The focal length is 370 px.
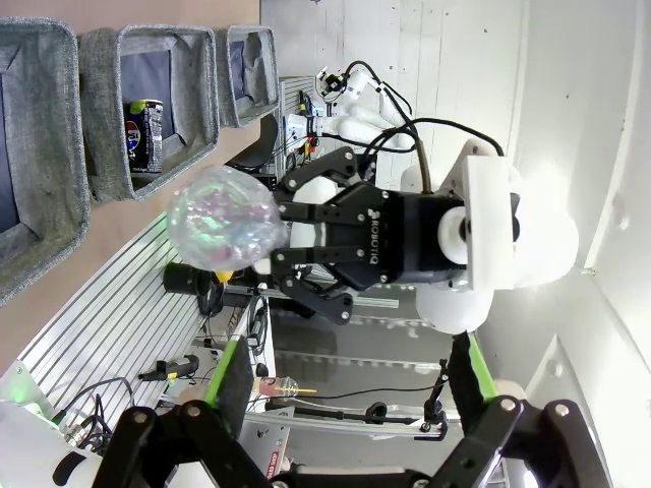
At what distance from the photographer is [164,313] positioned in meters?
0.88

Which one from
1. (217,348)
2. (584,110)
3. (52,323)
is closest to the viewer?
(52,323)

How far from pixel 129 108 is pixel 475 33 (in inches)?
135.34

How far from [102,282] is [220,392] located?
667 mm

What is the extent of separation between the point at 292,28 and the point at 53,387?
11.941 feet

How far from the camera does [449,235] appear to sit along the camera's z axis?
235mm

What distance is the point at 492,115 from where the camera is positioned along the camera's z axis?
313.8 cm

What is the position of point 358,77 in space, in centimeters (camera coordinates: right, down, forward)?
(15.9, -90.6, 180.8)

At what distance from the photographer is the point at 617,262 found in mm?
1567

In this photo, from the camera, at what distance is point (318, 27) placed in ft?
10.34

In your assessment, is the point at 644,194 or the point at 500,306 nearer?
the point at 644,194

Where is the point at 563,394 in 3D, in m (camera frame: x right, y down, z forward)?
(1.503, 0.938, 1.896)

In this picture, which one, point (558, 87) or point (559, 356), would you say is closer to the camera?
point (559, 356)

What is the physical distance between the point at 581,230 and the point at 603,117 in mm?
741

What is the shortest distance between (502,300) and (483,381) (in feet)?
11.37

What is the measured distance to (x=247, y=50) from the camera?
846 mm

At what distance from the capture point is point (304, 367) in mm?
3378

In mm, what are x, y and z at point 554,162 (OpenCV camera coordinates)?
(1708, -653, 2366)

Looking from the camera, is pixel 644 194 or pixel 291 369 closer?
pixel 644 194

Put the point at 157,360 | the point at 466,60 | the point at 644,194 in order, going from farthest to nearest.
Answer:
the point at 466,60
the point at 644,194
the point at 157,360

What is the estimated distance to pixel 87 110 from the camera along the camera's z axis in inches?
13.65

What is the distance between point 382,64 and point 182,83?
3.09 metres

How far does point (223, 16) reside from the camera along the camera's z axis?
27.83 inches
